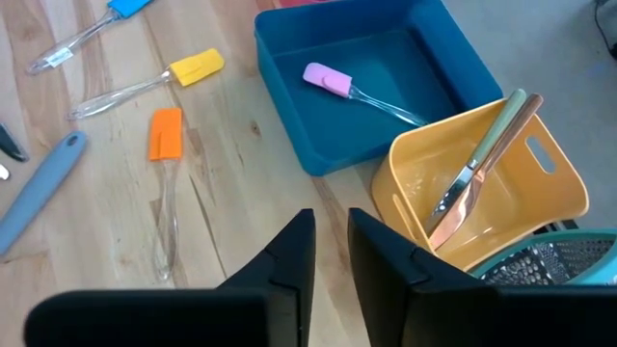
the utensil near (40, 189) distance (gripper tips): 30.5 cm
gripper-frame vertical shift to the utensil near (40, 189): 5.8 cm down
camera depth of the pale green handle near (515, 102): 33.8 cm
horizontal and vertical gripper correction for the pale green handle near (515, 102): 21.5 cm to the right and 0.7 cm up
